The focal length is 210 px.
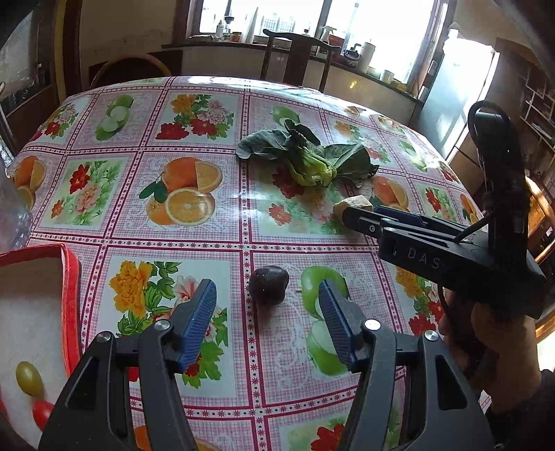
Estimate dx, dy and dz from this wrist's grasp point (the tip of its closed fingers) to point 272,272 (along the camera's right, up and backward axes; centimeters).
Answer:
(0.4, 0.6, -0.5)

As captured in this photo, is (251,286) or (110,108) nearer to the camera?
(251,286)

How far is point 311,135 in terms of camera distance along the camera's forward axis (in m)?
0.252

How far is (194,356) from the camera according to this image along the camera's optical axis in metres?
0.072

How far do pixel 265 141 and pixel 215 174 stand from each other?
74 mm

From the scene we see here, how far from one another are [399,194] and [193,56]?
56.84 inches

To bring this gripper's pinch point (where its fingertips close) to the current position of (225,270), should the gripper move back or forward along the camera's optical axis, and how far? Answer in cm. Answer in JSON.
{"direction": "forward", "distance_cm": 2.3}

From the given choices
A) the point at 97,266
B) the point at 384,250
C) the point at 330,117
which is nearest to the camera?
the point at 384,250

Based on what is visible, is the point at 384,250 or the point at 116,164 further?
the point at 116,164

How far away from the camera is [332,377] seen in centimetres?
11.5

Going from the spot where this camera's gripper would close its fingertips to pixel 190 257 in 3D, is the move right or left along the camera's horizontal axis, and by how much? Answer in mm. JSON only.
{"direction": "left", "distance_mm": 58}

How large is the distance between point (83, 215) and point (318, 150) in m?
0.278

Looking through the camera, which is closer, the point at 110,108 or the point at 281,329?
the point at 281,329

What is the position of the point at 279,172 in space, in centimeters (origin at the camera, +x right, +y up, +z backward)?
(1.4, 6.1, -23.1)

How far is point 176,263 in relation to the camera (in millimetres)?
149

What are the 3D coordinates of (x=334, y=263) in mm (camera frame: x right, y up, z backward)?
(58, -31, -175)

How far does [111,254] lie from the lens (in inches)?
5.52

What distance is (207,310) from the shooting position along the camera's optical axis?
9.9 cm

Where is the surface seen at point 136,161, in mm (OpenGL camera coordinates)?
(-146, 74, -200)

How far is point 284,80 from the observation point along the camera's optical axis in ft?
3.453

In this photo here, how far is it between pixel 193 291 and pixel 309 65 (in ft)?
4.566

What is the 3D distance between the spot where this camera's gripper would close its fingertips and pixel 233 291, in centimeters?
2.9

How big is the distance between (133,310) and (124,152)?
184mm

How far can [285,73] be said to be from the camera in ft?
3.368

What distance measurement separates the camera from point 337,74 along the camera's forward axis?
1.090 m

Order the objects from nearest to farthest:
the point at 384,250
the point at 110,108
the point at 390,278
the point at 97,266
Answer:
the point at 384,250 < the point at 97,266 < the point at 390,278 < the point at 110,108

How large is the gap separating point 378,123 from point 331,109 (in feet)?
0.381
